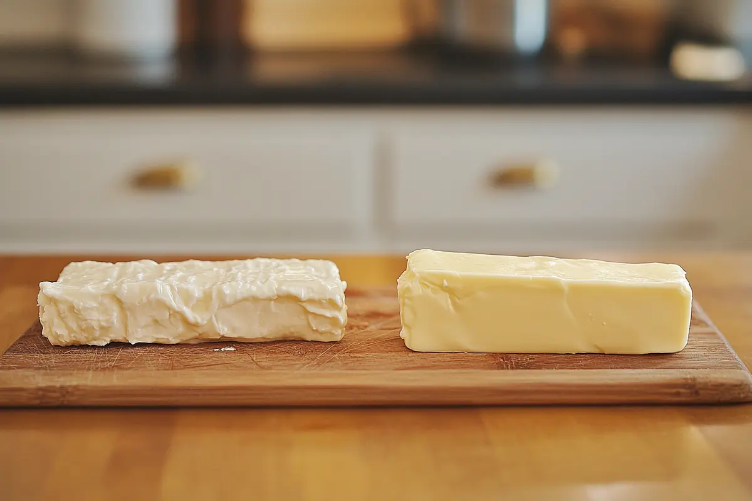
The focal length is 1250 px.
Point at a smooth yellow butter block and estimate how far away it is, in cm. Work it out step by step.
Location: (541, 305)
Edges: (399, 299), (690, 310)
Size in the image = √((690 - 399)² + (310 - 299)²) = 291 px
True size ≈ 11.8 cm
Distance = focal length × true size / size in the image = 1250 × 11.8 / 291 = 50.7 cm
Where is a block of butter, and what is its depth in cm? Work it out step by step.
Location: (194, 301)
Edges: (41, 305), (343, 299)
Size in the image = √((343 - 41)² + (305 - 299)²) = 302 px
True size ≈ 12.3 cm
Distance = focal length × true size / size in the image = 1250 × 12.3 / 302 = 50.9 cm
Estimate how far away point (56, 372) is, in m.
0.489
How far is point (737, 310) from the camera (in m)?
0.562
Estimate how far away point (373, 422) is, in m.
0.477
